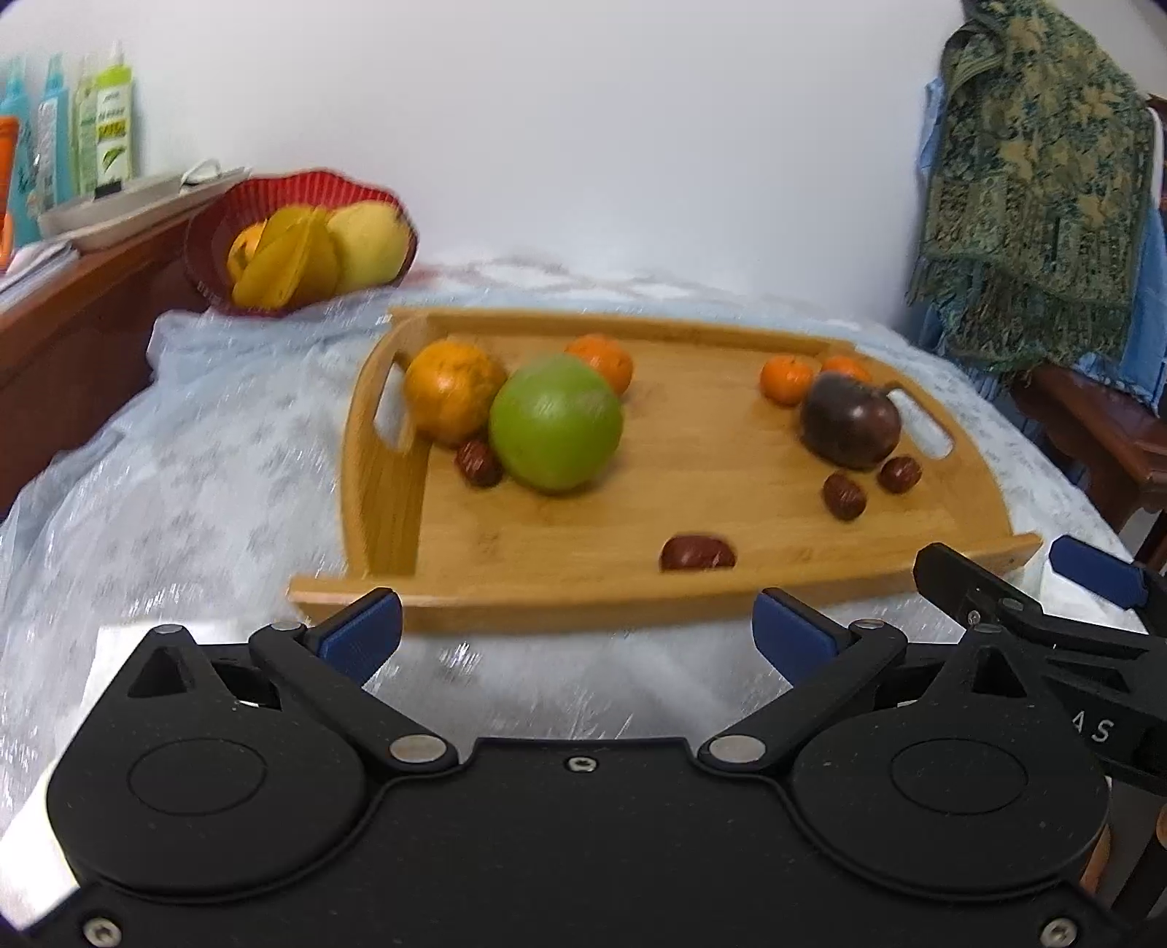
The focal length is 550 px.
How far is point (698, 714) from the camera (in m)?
0.183
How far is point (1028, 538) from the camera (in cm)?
23.3
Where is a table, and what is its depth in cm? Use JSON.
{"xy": [183, 467], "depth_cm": 25.2}
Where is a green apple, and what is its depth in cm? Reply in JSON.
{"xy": [556, 424], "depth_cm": 22.1}
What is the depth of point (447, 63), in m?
0.501
